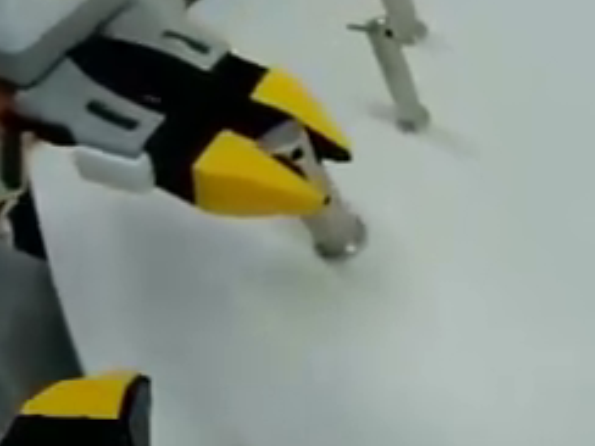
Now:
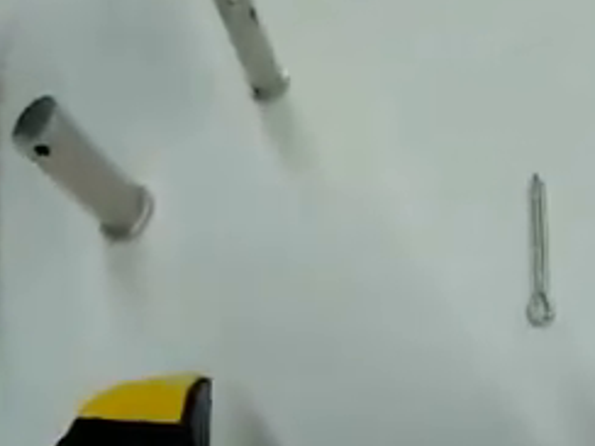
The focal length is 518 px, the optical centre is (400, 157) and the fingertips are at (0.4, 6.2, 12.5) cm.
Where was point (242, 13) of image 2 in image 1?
[394, 56]
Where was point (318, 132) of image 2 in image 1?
[470, 135]
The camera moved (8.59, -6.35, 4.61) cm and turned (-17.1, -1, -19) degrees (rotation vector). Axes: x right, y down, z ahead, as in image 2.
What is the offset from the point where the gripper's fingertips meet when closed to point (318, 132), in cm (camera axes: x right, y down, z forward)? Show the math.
Same point in image 1: (470, 135)
Lens distortion: small
Corrected for the turn = (470, 135) rotated by (17.1, 1, 19) degrees = (513, 4)
Parallax in x = 513 - 318 = 195 px
Pixels from centre = 513 - 400 = 113 px
Depth = (focal length * move right - pixels from centre * move ahead) / parallax = (518 * 8.59 - 113 * 4.61) / 195 = (4449.62 - 520.93) / 195 = 3928.69 / 195 = 20.1 cm
Right of the camera = (x - centre x) * depth / focal length = (318 - 400) * 20.1 / 518 = -3.2 cm
Down from the camera = (y - centre y) * depth / focal length = (132 - 157) * 20.1 / 518 = -1.0 cm
Offset = (right, down, depth) - fingertips = (-3.2, -1.0, 20.1) - (0.4, 6.2, 12.5) = (-3.6, -7.2, 7.6) cm
Between the fingers? no
